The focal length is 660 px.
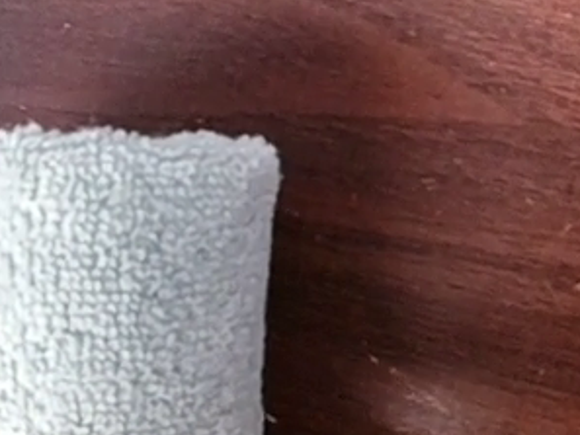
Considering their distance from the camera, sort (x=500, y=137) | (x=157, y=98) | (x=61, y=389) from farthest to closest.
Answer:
1. (x=157, y=98)
2. (x=500, y=137)
3. (x=61, y=389)

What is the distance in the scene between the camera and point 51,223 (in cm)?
8.0

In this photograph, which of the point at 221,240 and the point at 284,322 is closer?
the point at 221,240

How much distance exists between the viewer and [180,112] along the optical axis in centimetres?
14.0

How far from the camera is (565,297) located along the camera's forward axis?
0.348 ft

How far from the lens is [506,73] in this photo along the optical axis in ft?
0.362

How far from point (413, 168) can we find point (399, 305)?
0.025 meters

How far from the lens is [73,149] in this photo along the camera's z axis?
82 millimetres

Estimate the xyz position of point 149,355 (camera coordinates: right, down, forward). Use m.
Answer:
(-0.018, 0.018, 0.083)

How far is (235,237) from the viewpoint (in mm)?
93

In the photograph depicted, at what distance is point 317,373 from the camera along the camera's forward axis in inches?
4.98

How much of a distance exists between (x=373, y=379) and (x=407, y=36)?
64mm

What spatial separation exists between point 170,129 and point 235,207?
5.5 cm

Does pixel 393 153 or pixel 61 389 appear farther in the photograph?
pixel 393 153

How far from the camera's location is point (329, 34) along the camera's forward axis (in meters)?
0.125

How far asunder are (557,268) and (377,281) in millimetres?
33

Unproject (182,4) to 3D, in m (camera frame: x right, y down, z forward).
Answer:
(-0.024, -0.047, 0.140)

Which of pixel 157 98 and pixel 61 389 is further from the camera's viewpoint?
pixel 157 98

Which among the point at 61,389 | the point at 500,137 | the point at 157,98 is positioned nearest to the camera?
the point at 61,389

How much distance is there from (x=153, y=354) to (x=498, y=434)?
66 mm

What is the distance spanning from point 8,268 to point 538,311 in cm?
8.4

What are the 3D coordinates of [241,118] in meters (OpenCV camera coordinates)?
(-0.010, -0.020, 0.133)

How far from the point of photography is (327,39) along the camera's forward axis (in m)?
0.125
